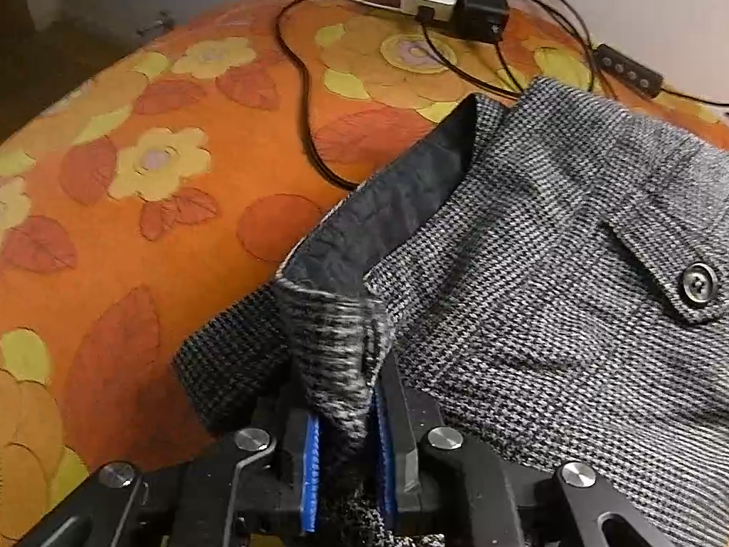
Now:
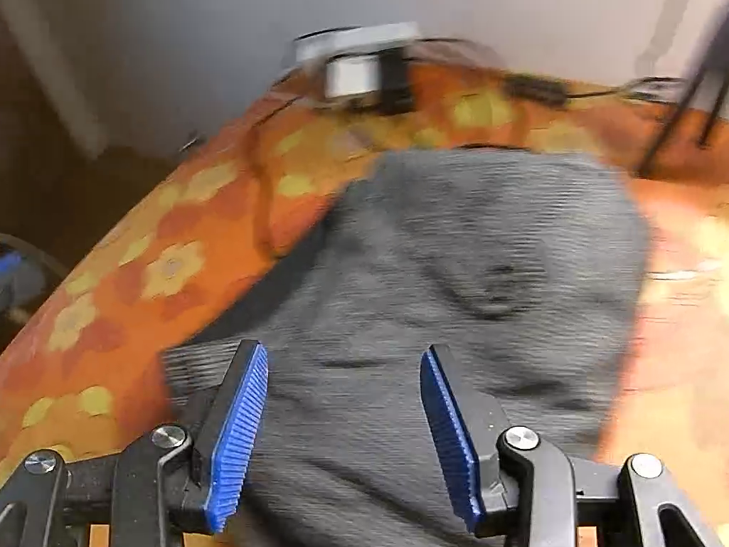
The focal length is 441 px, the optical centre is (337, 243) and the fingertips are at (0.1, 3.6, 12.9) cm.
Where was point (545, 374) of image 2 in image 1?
out of view
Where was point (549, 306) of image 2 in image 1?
out of view
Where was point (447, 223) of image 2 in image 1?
[632, 191]
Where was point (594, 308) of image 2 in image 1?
out of view
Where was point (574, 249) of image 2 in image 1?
out of view
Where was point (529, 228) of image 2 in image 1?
[717, 226]
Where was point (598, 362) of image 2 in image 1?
out of view
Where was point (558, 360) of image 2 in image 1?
out of view
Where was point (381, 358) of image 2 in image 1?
[574, 359]
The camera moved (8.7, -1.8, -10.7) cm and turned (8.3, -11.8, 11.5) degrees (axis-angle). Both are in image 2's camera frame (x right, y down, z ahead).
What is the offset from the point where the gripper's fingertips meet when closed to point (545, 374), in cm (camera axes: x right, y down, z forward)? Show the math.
Same point in image 1: out of view, so can't triangulate
Depth by eye ≈ 17.8 cm
Right of the camera ≈ 9.5 cm
Down from the camera ≈ 6.0 cm
From the fingertips = (right, down, depth) - fingertips = (9.5, 6.0, 17.8) - (0.1, 3.6, 12.9) = (9.4, 2.4, 4.9) cm
If I closed now, would that point be between the fingertips? no
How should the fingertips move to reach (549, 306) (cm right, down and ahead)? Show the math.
Same point in image 1: out of view, so can't triangulate
Depth by eye ≈ 19.2 cm
Right of the camera ≈ 10.1 cm
Down from the camera ≈ 3.0 cm
From the fingertips = (right, down, depth) - fingertips = (10.1, 3.0, 19.2) - (0.1, 3.6, 12.9) = (10.0, -0.6, 6.3) cm
If I closed now, would that point be between the fingertips? no
